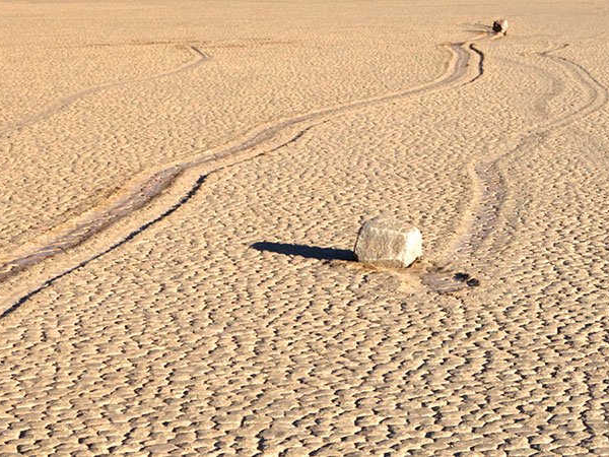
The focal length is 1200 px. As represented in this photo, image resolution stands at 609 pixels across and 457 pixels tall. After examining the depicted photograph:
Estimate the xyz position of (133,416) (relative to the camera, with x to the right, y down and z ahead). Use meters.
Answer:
(-0.55, 0.61, 3.84)

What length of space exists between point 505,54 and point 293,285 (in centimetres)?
1072

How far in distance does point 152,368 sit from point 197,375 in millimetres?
175

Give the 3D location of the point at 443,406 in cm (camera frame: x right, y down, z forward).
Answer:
(45, 59, 399)

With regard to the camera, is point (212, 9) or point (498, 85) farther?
point (212, 9)

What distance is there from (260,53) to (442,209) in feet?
29.8

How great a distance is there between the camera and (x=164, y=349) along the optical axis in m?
4.48

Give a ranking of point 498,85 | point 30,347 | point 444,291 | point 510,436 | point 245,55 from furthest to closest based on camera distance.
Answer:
point 245,55 → point 498,85 → point 444,291 → point 30,347 → point 510,436

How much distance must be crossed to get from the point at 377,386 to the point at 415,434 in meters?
0.43

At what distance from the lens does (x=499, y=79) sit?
1285 centimetres

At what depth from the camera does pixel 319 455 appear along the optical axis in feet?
11.8

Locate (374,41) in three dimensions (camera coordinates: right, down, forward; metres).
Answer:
(0.99, -2.69, 17.37)

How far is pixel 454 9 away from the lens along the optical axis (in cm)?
2445

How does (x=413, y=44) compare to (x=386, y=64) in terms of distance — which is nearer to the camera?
(x=386, y=64)

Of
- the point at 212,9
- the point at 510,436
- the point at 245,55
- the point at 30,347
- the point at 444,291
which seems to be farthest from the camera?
the point at 212,9

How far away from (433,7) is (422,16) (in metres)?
2.86

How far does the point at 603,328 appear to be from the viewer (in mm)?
4830

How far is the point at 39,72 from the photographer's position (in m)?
13.1

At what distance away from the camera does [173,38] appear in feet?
57.9

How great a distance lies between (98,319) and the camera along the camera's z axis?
4.80 m

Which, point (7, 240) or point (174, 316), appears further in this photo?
point (7, 240)

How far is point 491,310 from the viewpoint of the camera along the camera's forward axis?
5.04 m

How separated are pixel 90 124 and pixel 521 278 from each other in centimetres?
512
